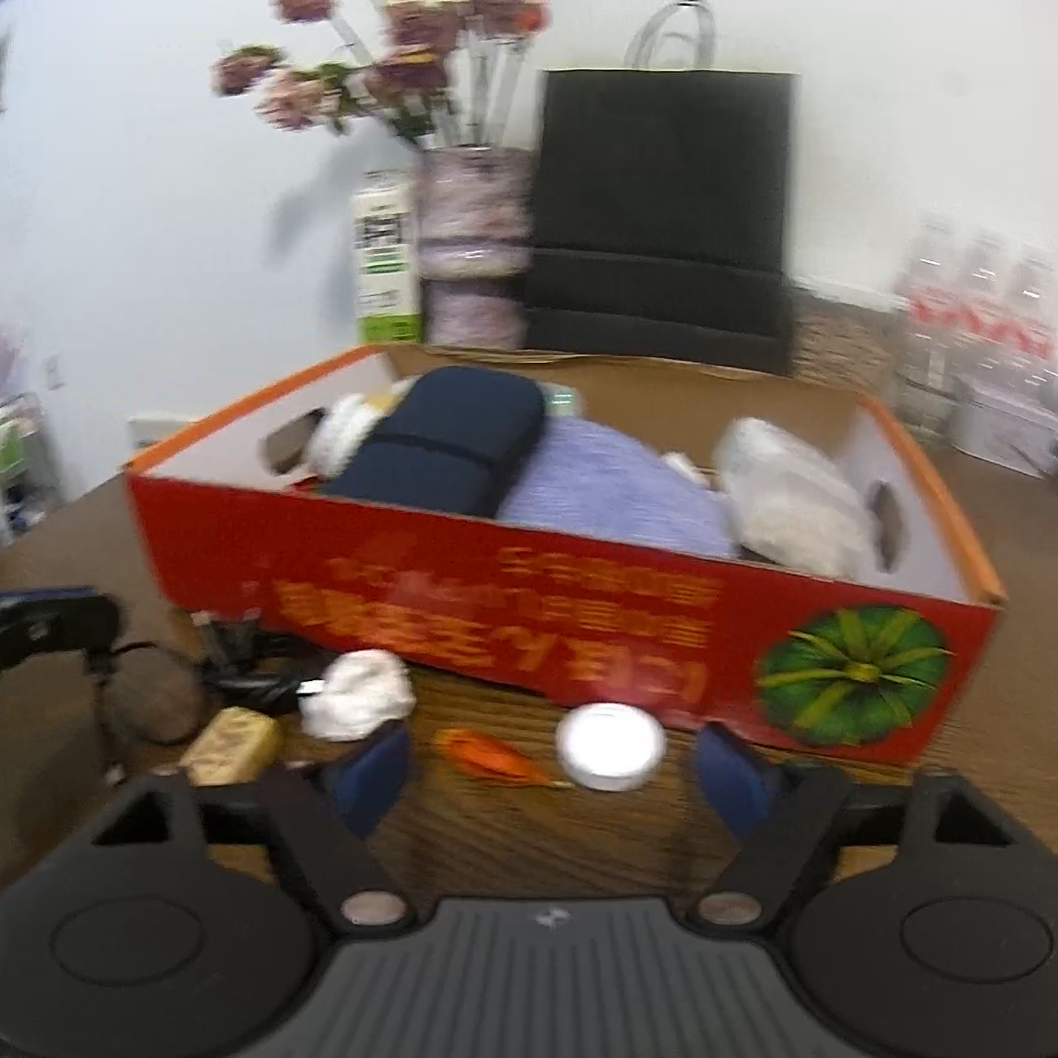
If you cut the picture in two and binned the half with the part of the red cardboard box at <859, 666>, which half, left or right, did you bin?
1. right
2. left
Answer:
1
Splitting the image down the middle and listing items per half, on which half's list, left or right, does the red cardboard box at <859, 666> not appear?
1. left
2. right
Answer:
1
